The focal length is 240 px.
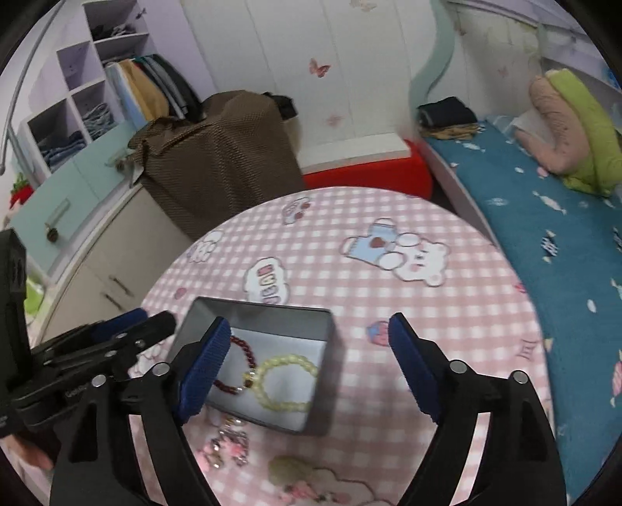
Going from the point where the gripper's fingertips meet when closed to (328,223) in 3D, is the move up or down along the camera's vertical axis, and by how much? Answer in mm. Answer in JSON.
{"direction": "up", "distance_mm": 89}

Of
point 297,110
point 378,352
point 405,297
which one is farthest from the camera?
point 297,110

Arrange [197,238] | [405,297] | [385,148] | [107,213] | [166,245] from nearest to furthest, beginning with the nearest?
[405,297], [107,213], [166,245], [197,238], [385,148]

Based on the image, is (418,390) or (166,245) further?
(166,245)

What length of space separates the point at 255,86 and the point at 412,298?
1.485m

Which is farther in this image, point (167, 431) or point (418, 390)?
point (418, 390)

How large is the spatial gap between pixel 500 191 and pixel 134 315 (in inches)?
42.10

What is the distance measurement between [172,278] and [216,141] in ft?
1.736

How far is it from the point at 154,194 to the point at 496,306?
1.146 meters

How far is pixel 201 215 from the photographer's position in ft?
3.204

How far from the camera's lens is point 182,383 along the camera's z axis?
0.066 m

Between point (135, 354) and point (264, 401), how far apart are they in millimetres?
134

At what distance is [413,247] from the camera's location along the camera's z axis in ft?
0.909

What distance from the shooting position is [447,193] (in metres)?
0.975

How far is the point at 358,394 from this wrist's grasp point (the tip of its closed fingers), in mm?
110

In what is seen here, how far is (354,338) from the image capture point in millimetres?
224

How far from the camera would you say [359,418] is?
17.0 cm

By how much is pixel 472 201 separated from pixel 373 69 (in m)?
0.960

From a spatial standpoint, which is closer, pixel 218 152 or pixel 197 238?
pixel 218 152

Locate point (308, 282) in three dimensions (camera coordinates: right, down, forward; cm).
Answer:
(0.3, 2.8, 29.0)

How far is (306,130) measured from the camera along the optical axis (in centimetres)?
137.4

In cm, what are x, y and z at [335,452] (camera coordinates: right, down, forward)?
(2.5, 16.3, 15.3)

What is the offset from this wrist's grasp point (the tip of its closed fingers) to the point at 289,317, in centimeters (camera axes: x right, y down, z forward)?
(-1.5, 1.4, 7.2)

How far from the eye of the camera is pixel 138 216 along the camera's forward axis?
2.617 ft

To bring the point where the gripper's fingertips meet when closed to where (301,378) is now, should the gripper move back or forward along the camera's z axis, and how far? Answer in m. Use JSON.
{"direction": "forward", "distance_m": 0.079}

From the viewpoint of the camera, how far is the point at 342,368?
20.7 cm

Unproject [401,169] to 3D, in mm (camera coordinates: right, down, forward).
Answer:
(498, -468, 1131)
